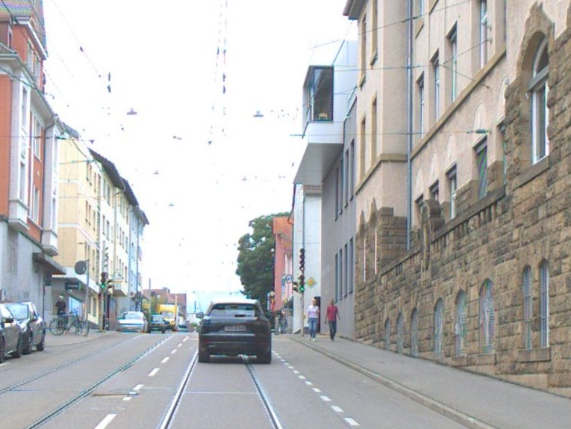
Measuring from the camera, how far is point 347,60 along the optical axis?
56.9 m

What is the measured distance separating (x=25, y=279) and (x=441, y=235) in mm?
29477

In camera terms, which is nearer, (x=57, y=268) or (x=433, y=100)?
(x=433, y=100)

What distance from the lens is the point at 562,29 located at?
68.9 ft

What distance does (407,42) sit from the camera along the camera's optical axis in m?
43.9

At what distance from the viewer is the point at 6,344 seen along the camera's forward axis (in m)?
29.4

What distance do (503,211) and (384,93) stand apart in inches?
764

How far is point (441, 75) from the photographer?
3772cm

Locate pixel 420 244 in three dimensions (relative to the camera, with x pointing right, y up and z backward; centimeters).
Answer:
(387, -84, -3473)

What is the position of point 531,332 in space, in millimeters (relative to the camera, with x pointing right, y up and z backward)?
(4649, -2112, -22801)

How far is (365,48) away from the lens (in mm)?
50191

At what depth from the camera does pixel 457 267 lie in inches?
1156

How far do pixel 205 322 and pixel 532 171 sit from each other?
1178 cm

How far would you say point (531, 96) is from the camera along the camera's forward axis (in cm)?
2346

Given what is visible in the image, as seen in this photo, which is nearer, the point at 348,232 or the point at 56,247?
the point at 348,232

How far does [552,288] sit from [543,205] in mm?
1550

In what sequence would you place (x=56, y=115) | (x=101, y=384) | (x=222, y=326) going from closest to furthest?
(x=101, y=384)
(x=222, y=326)
(x=56, y=115)

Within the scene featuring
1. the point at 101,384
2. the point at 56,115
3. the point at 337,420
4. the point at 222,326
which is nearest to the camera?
the point at 337,420

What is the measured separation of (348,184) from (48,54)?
17.9 metres

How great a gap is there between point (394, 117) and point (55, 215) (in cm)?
2667

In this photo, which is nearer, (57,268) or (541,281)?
(541,281)

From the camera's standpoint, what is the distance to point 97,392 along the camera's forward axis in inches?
817

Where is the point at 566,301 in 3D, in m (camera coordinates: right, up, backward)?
(4.65, -1.38, -20.06)
